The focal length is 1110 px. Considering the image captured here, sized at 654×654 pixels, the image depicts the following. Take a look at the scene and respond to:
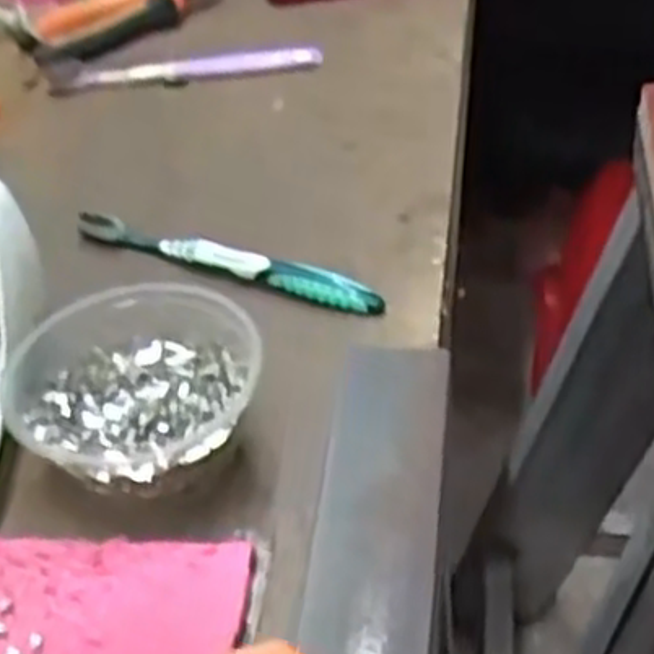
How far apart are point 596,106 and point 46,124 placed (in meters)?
0.880

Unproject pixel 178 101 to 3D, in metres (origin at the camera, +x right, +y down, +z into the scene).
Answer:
(-0.097, -0.147, 0.732)

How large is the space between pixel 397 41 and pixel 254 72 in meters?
0.097

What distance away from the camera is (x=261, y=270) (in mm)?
565

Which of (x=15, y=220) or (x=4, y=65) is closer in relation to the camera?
(x=15, y=220)

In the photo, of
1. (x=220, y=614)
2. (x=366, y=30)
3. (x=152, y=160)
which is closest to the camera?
(x=220, y=614)

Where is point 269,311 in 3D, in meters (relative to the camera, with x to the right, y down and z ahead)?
(-0.029, -0.007, 0.549)

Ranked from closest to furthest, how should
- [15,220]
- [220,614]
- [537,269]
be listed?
[220,614] < [15,220] < [537,269]

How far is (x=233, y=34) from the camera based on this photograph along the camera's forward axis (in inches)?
32.12

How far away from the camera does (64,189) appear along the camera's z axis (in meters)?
0.677

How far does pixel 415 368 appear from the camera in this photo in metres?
0.497

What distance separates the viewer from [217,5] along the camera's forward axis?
2.732 ft

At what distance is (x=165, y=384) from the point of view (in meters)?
0.484

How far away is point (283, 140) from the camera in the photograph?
69.5 centimetres

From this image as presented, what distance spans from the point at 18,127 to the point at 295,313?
29.0cm

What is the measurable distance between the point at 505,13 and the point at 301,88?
652mm

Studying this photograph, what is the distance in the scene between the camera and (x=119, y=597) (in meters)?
0.416

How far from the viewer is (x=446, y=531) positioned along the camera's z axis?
123.9cm

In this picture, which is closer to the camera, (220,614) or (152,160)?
(220,614)

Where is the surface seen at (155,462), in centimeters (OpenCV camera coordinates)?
(-6.8, 5.3, 43.3)

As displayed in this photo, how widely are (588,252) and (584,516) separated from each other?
1.229ft

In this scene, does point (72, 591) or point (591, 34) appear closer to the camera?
point (72, 591)

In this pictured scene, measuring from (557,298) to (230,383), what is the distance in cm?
97.6
